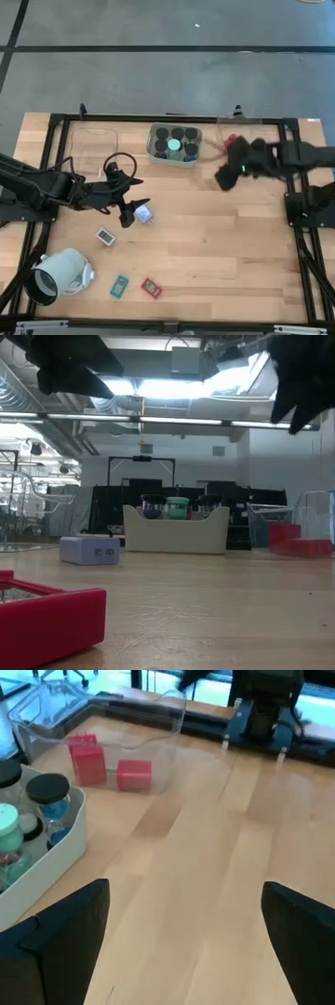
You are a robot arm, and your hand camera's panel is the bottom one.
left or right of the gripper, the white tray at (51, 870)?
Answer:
Left.
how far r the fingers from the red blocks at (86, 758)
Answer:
39.4 cm.
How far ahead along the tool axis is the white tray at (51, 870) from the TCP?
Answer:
21.5 cm.
